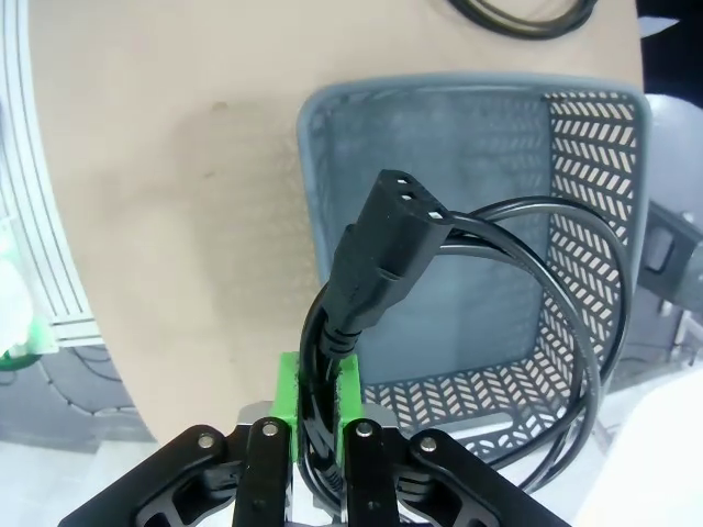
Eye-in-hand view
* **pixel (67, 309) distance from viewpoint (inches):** 20.0
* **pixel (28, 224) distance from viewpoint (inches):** 17.6
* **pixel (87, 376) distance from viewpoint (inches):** 58.1
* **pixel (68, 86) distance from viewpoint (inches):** 10.4
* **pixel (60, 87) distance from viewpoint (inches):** 10.4
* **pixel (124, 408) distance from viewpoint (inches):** 61.2
